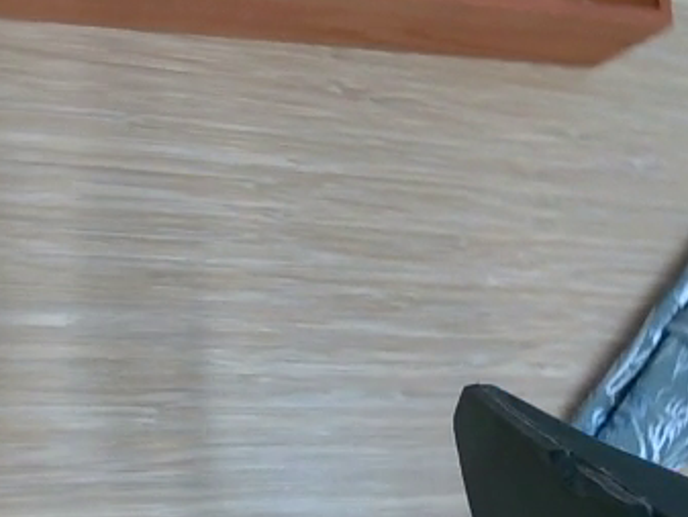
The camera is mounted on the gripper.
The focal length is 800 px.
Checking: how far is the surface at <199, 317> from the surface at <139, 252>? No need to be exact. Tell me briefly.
approx 34 mm
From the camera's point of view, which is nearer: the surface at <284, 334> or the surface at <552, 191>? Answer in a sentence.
The nearer one is the surface at <284, 334>.
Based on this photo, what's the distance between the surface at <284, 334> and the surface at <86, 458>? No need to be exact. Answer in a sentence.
That's roughly 91 mm.
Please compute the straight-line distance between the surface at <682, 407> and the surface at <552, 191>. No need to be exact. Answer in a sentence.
My estimate is 116 mm.
